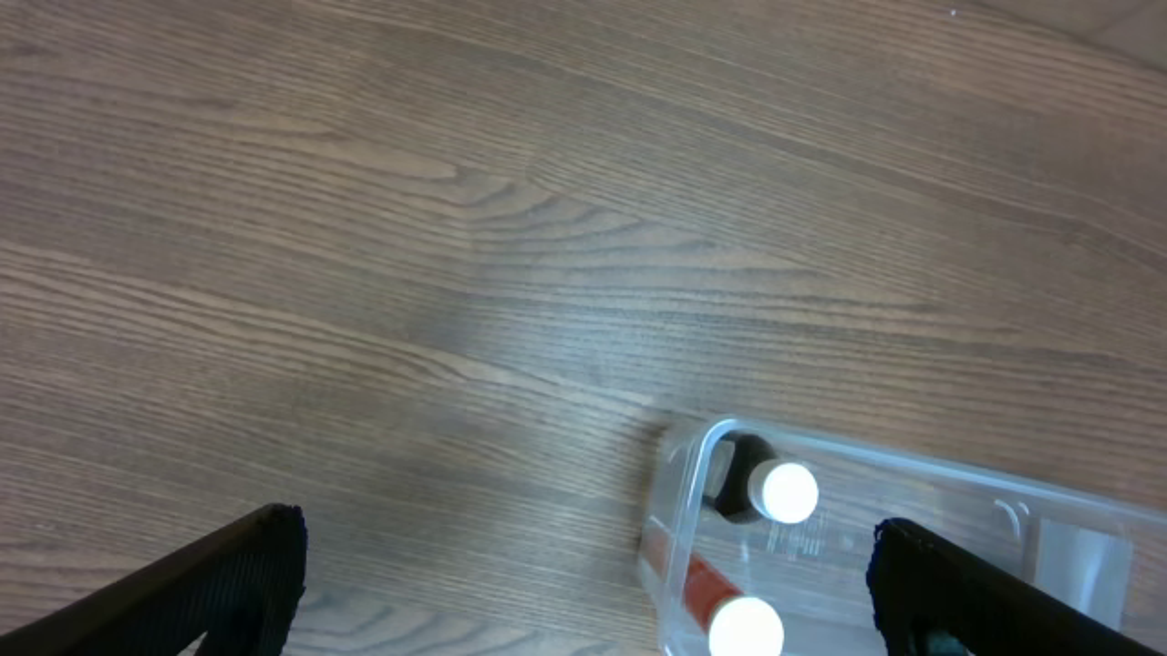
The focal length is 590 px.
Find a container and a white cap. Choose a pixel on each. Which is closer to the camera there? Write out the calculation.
Container: pixel (1080, 543), depth ≈ 45.5 cm
White cap: pixel (784, 489), depth ≈ 29.5 cm
Depths: 29.5 < 45.5
Closer: white cap
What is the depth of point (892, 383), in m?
0.438
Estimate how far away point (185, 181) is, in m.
0.367
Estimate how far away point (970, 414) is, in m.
0.447
